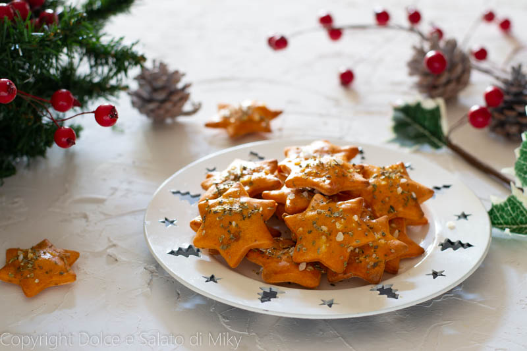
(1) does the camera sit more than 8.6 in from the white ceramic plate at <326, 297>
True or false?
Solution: true
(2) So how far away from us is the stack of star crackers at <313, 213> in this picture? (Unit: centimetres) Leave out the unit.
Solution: 50.5
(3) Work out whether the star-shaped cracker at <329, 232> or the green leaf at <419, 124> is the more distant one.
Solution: green leaf
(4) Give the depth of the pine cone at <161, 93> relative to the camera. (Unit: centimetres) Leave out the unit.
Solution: 70.8
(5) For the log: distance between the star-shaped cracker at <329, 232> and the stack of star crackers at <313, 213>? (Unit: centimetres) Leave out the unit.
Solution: 1.6
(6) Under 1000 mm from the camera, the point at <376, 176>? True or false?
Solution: true
